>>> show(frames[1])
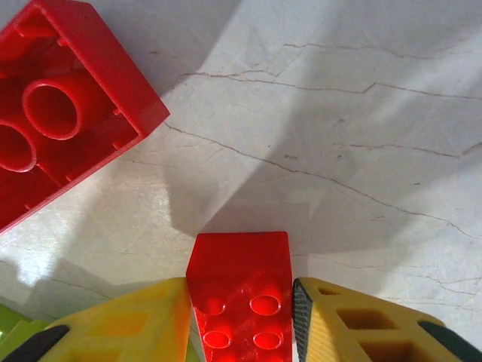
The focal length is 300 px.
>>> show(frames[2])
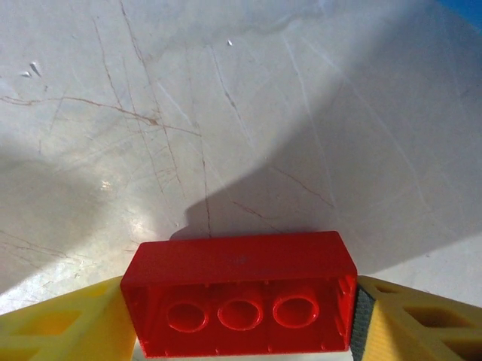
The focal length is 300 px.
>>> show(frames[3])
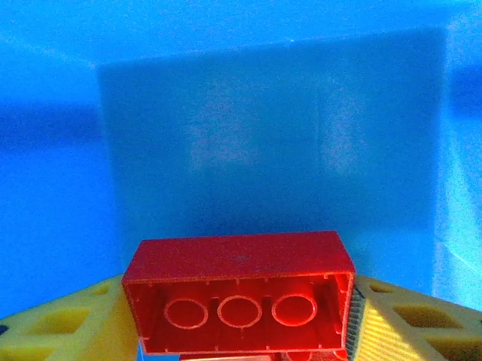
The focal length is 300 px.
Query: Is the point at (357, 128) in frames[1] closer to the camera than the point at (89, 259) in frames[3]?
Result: yep
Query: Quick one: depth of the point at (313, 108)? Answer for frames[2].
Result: 84 millimetres
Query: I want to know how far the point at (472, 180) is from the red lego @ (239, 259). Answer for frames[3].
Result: 80 millimetres
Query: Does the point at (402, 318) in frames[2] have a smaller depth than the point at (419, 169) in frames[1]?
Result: yep
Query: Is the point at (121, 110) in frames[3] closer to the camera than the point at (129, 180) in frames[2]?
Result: nope
